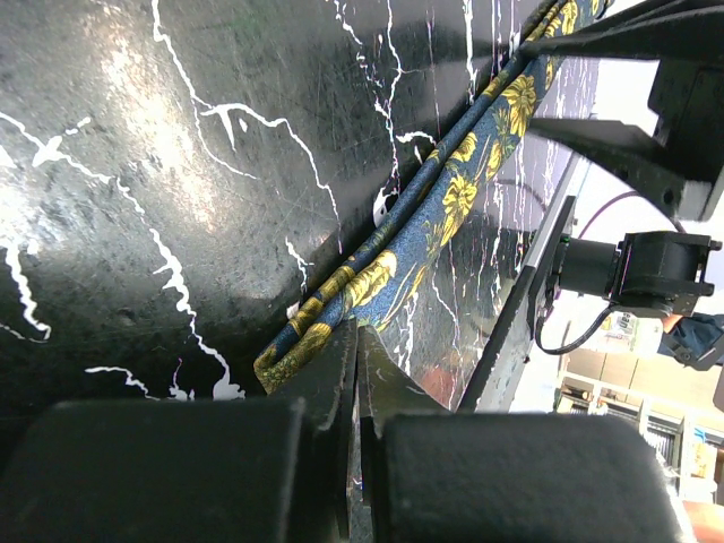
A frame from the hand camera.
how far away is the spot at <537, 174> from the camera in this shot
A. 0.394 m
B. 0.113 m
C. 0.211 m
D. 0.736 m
A
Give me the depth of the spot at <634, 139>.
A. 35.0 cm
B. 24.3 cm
B
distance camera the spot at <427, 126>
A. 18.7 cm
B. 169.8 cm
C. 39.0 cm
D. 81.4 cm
A
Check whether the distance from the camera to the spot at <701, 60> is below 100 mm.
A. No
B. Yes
A
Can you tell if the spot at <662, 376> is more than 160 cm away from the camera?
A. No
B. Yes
B
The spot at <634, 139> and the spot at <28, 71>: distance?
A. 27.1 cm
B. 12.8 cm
A
